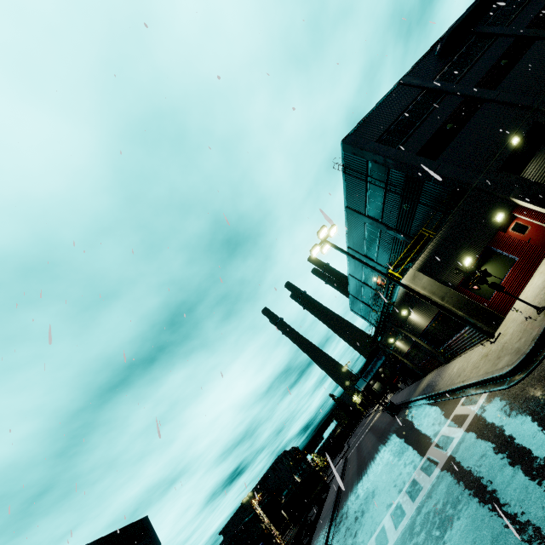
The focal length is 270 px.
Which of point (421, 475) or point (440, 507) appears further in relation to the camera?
point (421, 475)

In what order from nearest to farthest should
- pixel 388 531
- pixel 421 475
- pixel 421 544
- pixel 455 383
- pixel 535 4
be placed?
pixel 421 544
pixel 388 531
pixel 421 475
pixel 455 383
pixel 535 4

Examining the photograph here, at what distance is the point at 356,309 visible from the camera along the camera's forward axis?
5406 cm

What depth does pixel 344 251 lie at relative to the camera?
16500 mm

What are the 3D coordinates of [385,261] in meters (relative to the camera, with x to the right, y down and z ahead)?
(13.31, -1.26, 32.16)

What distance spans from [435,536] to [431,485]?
102 inches

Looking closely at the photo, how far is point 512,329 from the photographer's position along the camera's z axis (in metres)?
11.3

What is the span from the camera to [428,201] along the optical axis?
2080cm

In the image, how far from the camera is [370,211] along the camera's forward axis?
88.3 ft

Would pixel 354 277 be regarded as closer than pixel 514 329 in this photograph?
No

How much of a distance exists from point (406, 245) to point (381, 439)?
19.6m

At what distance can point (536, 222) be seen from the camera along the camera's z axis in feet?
50.5

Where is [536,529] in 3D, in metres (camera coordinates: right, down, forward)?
(4.25, 4.14, 4.40)

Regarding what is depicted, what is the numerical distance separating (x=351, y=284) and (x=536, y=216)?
3065cm

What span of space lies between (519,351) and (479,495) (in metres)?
4.97

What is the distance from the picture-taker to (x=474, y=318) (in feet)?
45.1

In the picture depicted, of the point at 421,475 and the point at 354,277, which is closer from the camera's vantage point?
the point at 421,475

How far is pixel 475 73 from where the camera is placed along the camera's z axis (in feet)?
71.5

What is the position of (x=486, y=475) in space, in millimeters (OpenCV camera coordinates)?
(5216, 4946, 6637)

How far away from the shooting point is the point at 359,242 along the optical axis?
108 ft

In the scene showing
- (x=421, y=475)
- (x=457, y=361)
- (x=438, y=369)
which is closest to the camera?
(x=421, y=475)

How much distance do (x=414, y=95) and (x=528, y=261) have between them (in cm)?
1620

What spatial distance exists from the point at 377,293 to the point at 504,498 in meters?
36.4
